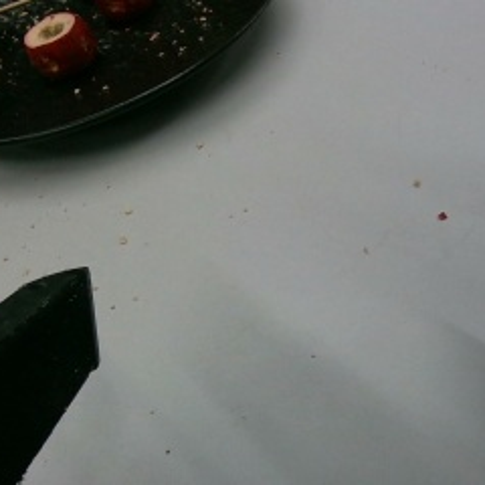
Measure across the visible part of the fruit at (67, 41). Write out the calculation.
Physical size ≈ 2.9 cm
Endpoints: (31, 59), (89, 31)
Size in the image = √((89 - 31)² + (59 - 31)²) = 64 px
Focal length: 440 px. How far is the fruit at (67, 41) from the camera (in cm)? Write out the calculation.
Distance = focal length × physical size / size in the image = 440 × 2.9 / 64 = 19.9 cm
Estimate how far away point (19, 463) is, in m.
0.063
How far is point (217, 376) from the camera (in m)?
0.120
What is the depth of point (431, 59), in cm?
18.2
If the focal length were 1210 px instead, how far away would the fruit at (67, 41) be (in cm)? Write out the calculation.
Distance = focal length × physical size / size in the image = 1210 × 2.9 / 64 = 54.8 cm
